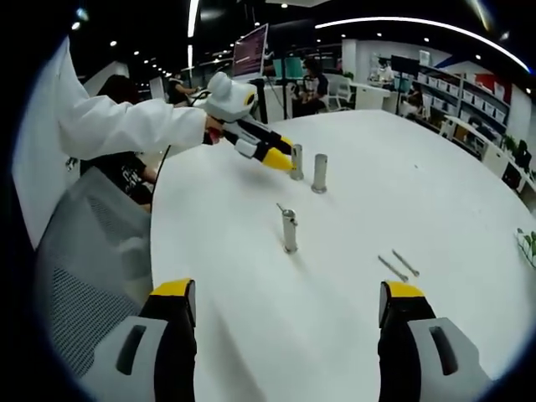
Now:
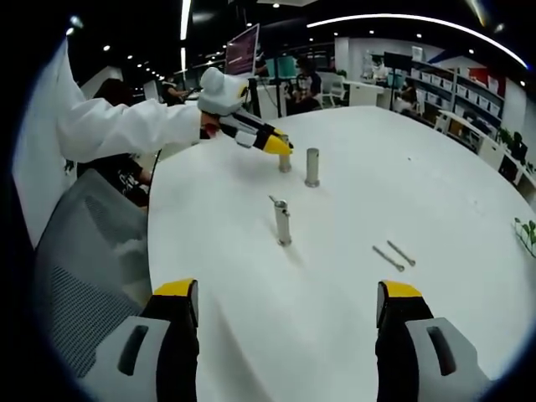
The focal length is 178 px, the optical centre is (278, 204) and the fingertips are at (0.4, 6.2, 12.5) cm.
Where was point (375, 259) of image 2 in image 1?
[380, 268]
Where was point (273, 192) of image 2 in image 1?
[280, 198]
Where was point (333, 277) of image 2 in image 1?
[337, 286]
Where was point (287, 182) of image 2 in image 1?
[294, 187]
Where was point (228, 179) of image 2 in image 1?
[234, 182]
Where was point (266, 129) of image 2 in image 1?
[271, 138]
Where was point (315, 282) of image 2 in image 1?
[319, 290]
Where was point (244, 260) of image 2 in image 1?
[249, 266]
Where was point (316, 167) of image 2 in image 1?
[323, 173]
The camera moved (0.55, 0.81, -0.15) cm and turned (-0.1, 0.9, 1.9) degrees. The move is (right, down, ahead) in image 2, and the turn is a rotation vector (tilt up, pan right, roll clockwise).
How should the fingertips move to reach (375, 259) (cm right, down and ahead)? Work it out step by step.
In image 1: (380, 268)
Lens distortion: too large to triangulate
Depth by eye ≈ 18.6 cm
Right of the camera ≈ 11.8 cm
Down from the camera ≈ 6.6 cm
From the fingertips = (right, down, depth) - fingertips = (11.8, 6.6, 18.6) - (0.4, 6.2, 12.5) = (11.4, 0.4, 6.1) cm
Between the fingers? no
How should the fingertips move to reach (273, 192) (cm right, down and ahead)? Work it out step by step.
In image 1: (280, 198)
Lens distortion: small
Corrected for the turn = (280, 198) rotated by (0.1, -0.9, -1.9) degrees = (277, 198)
Shift in y = 198 - 192 = 6 px, too small to triangulate
Depth by eye ≈ 29.7 cm
Right of the camera = (x - centre x) · depth / focal length = (273 - 278) · 29.7 / 178 = -0.8 cm
Down from the camera = (y - centre y) · depth / focal length = (192 - 204) · 29.7 / 178 = -2.0 cm
From the fingertips = (right, down, depth) - fingertips = (-0.8, -2.0, 29.7) - (0.4, 6.2, 12.5) = (-1.2, -8.2, 17.2) cm
Between the fingers? no
